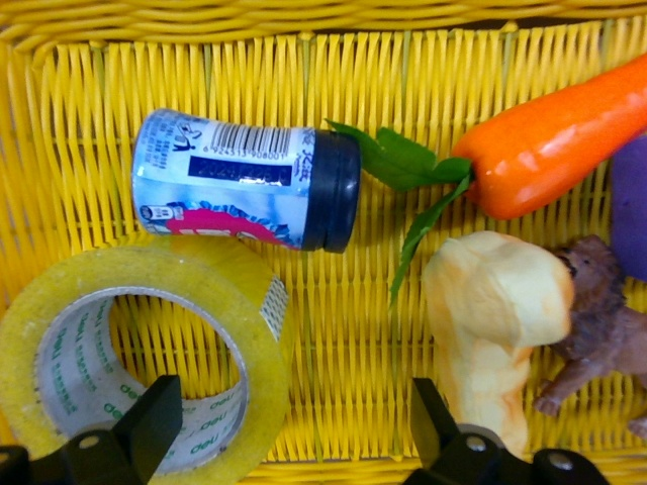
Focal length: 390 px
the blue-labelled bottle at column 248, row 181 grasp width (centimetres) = 4
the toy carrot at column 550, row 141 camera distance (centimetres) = 14
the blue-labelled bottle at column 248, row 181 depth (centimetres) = 13
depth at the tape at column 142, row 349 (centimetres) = 20
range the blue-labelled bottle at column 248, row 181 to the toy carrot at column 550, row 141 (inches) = 4
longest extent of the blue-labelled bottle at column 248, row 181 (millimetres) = 76
